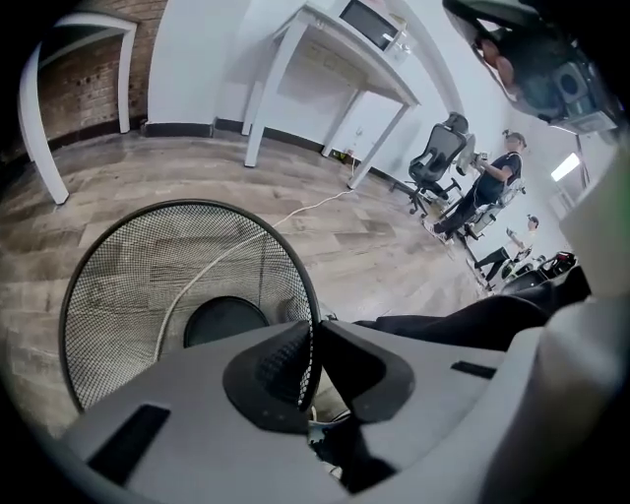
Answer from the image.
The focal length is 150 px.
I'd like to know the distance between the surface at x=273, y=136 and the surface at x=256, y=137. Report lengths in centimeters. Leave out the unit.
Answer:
59.7
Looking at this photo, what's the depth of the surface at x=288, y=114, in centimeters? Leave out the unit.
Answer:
89.0
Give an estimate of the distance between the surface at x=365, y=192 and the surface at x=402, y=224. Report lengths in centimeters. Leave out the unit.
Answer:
42.8
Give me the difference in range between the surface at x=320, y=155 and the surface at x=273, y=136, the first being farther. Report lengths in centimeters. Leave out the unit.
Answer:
26.2
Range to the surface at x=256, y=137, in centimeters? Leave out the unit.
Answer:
55.2
